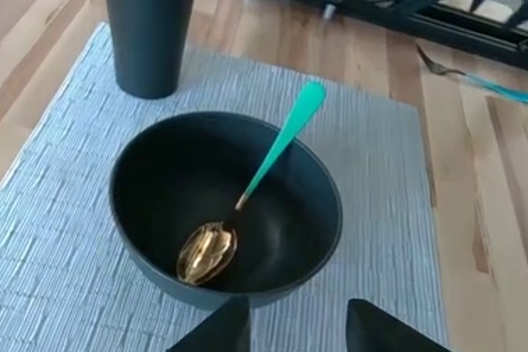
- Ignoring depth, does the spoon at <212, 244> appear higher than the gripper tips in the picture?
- Yes.
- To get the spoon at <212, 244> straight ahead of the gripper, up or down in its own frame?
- Down.
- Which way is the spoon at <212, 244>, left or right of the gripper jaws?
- Left.
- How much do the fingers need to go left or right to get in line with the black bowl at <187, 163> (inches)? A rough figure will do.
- Left 3 inches.
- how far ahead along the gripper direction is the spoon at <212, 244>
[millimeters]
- Roughly 206 millimeters.
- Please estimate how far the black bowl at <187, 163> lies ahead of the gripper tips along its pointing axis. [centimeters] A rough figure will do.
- Roughly 25 centimeters.
